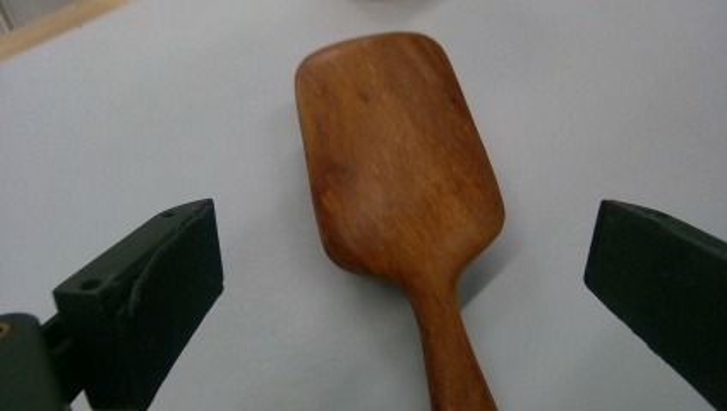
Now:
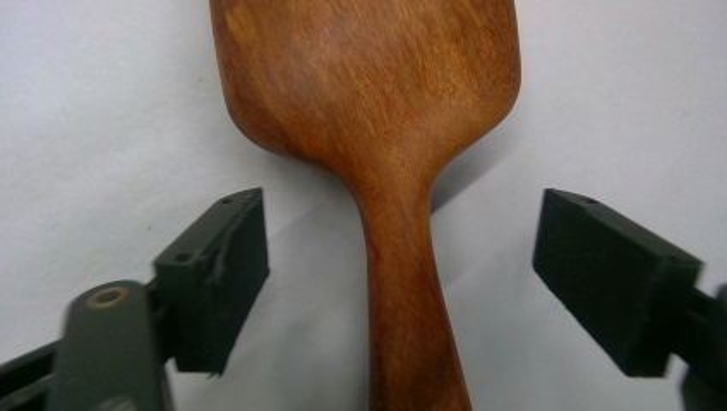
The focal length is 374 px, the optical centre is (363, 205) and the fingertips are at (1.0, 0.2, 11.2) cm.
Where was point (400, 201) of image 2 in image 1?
[436, 295]
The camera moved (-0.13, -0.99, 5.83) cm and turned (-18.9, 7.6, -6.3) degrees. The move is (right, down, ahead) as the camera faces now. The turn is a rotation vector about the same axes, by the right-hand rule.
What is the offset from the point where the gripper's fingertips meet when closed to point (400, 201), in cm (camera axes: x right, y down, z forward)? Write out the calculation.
Same point in image 1: (436, 295)
Lens distortion: small, but the shift is too small to rely on once the turn is undone
Estimated depth ≈ 9.4 cm
Right of the camera = (x - centre x) × depth / focal length = (400 - 363) × 9.4 / 374 = 0.9 cm
Down from the camera = (y - centre y) × depth / focal length = (201 - 205) × 9.4 / 374 = -0.1 cm
Offset = (right, down, depth) - fingertips = (0.9, -0.1, 9.4) - (1.0, 0.2, 11.2) = (-0.1, -0.3, -1.8) cm
Between the fingers? yes
